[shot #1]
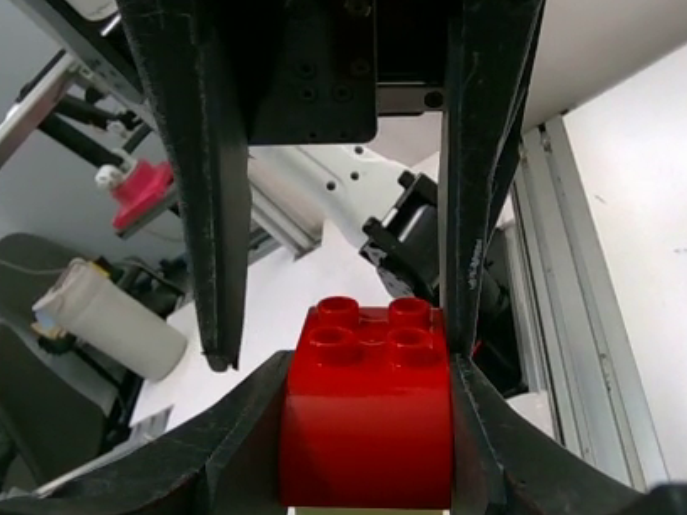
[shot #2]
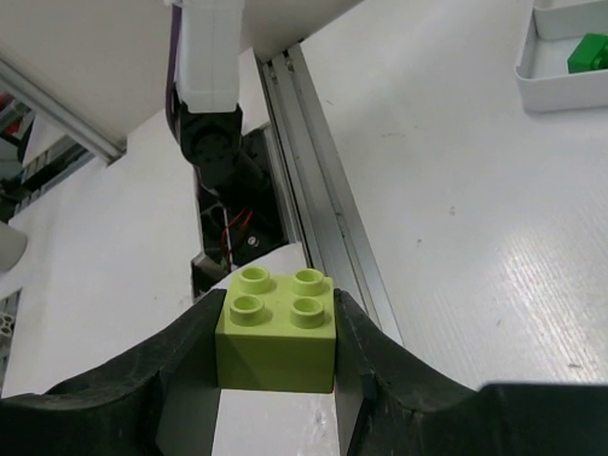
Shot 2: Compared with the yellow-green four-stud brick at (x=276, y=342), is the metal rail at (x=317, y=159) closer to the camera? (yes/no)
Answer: no
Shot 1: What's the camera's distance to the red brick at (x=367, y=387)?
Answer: 0.122m
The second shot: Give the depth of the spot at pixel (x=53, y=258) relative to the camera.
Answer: 0.768m
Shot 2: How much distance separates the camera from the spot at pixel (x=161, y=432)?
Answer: 0.073m
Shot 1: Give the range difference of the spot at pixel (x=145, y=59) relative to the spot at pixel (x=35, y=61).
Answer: -2.185m
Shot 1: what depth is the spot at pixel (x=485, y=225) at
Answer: 0.142m
